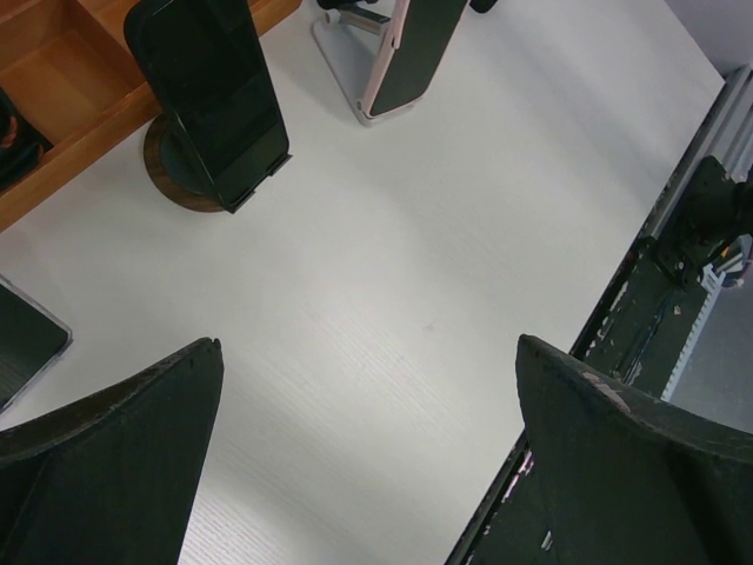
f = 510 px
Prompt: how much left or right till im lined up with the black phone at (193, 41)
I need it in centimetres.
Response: My estimate is 9.5cm to the left.

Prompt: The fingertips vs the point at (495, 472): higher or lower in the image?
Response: In the image, the fingertips appear higher than the point at (495, 472).

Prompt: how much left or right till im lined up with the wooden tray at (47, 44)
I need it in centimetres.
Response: My estimate is 24.0cm to the left.

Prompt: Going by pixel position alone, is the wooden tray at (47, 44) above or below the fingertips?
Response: In the image, the wooden tray at (47, 44) is above the fingertips.

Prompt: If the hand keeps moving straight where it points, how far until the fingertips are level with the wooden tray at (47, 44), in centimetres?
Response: I'd say 30.1cm.

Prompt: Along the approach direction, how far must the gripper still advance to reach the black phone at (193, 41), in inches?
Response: 7.9in in the pointing direction.

